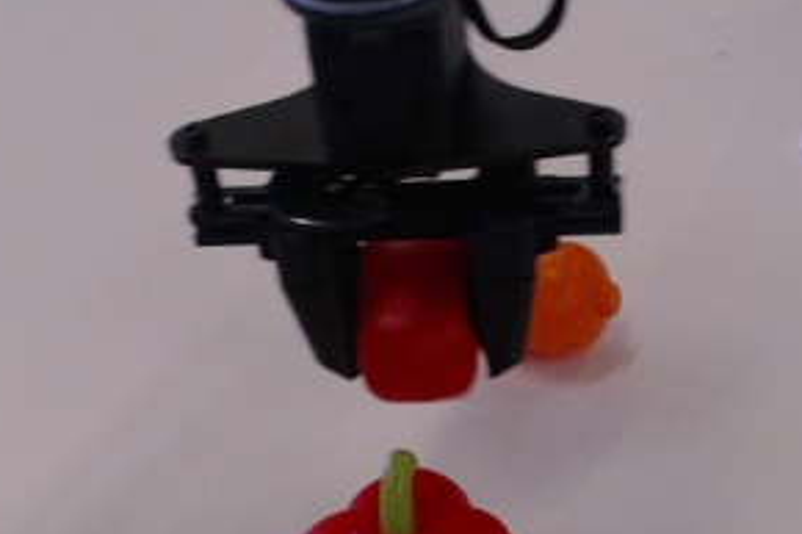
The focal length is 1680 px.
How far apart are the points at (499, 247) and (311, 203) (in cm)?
4.5
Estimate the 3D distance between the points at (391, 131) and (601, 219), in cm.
5.4
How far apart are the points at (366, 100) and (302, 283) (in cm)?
5.4
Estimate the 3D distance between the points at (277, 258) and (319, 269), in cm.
1.0
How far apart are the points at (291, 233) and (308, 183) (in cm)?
1.2
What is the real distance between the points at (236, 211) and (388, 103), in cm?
5.4
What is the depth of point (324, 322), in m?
0.405
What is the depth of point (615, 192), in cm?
38.8
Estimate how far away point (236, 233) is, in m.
0.398
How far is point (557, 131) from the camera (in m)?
0.375
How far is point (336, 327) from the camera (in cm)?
40.6
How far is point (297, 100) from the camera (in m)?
0.389
